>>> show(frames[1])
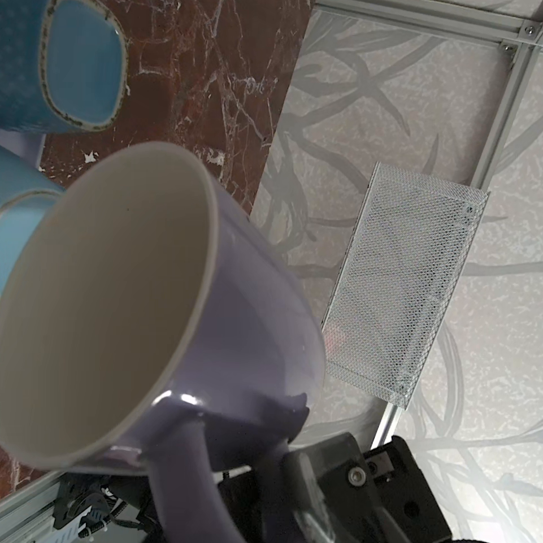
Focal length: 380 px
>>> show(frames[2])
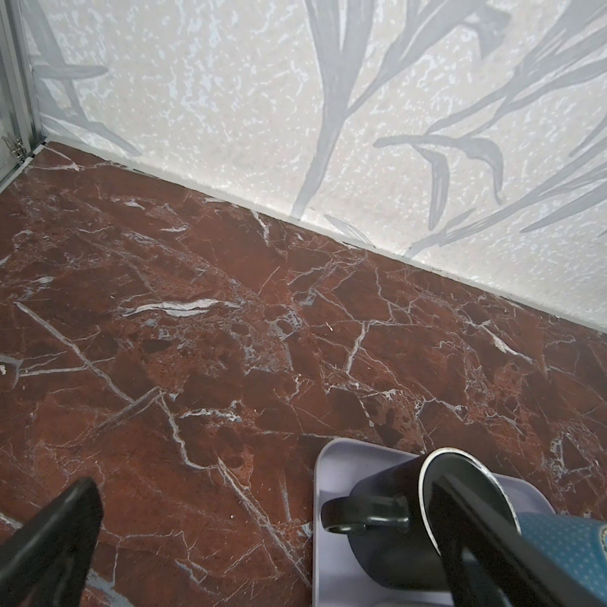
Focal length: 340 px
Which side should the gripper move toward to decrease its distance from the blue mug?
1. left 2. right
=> 2
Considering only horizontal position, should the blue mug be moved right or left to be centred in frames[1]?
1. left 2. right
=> 2
